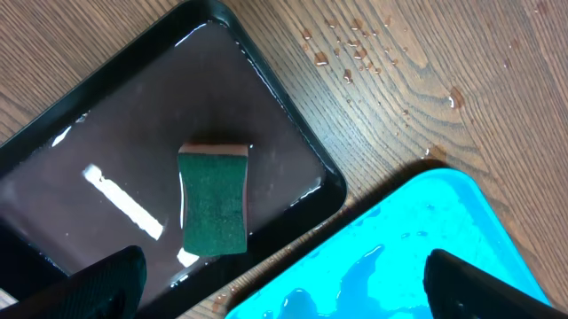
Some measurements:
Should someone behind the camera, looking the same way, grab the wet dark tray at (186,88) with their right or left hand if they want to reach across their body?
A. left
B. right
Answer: B
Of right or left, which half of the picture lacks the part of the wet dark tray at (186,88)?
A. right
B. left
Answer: A
